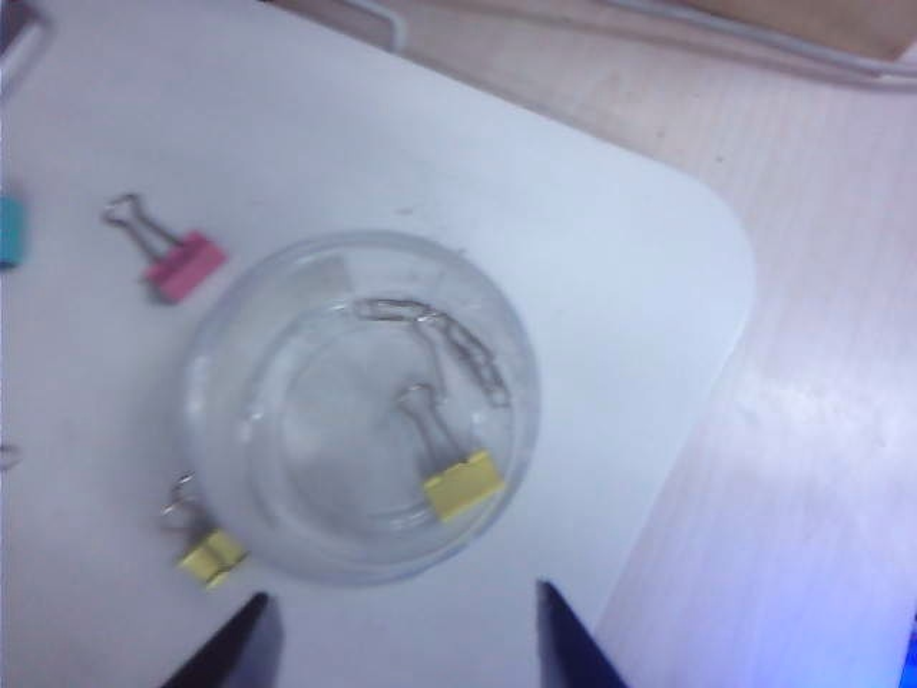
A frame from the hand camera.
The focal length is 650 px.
Query: Tell me how much farther the gripper must advance to line up with the pink clip at (181, 264).
A. 15 mm
B. 160 mm
C. 33 mm
D. 73 mm
Result: B
Query: How far forward, along the gripper's axis, is the yellow clip at (462, 483) from the tips of the jaws?
A. 113 mm
B. 239 mm
C. 78 mm
D. 164 mm
Result: A
Query: how much do we shift the wrist sideways to center the fingers on the pink clip at (181, 264)
A. left 99 mm
B. right 99 mm
Result: A
Query: Sideways, where's the yellow clip at (462, 483) compared to the fingertips? Roughly is fine.
Result: Right 5 mm.
